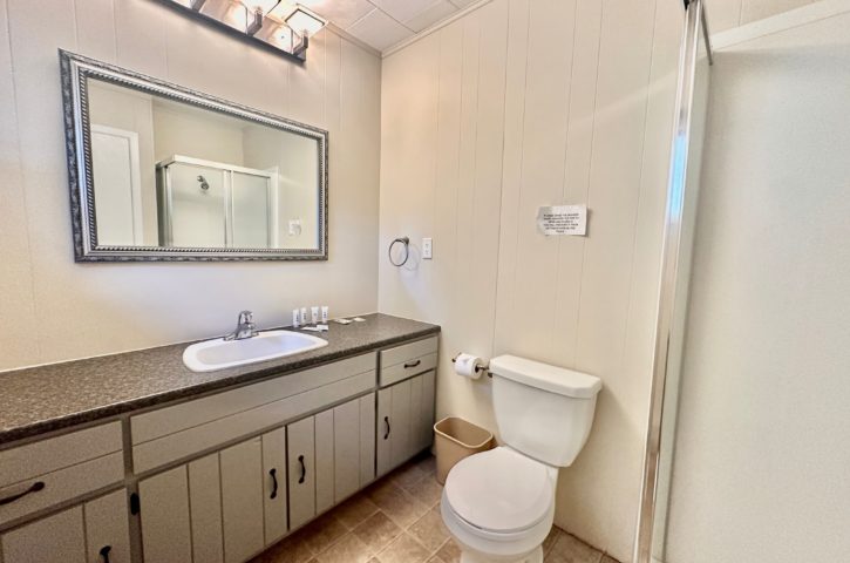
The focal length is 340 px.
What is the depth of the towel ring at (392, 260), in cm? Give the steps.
Endpoints: (398, 237), (398, 267)
Actual span: about 19.8 cm
Span in the image = 267 - 237 = 30 px
Distance from the camera = focal length * actual span / span in the image = 340 * 19.8 / 30 = 224.4 cm
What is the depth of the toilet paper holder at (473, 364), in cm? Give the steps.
Endpoints: (451, 361), (491, 374)
Actual span: about 23.0 cm
Span in the image = sqrt((491 - 451)^2 + (374 - 361)^2) = 42 px
Distance from the camera = focal length * actual span / span in the image = 340 * 23.0 / 42 = 186.2 cm
